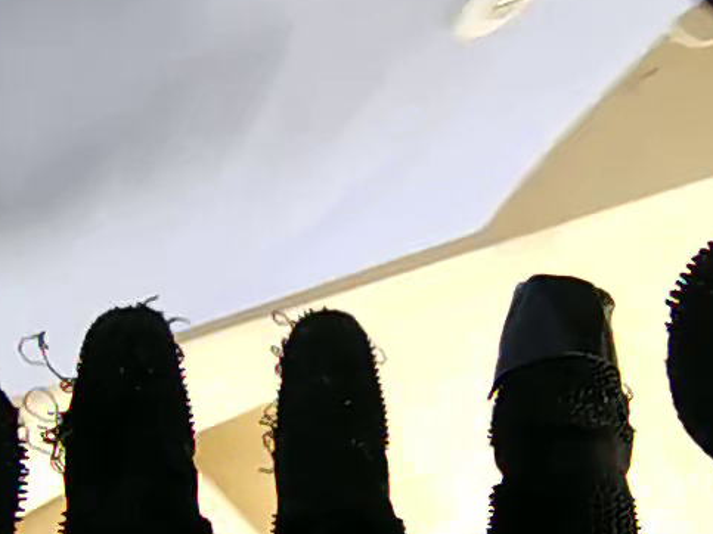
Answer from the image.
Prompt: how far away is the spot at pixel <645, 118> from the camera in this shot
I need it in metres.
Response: 0.428

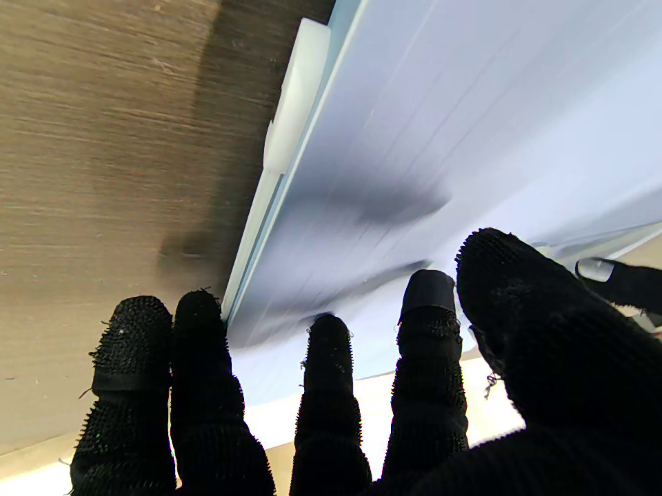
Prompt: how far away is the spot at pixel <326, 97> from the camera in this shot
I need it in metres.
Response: 0.081

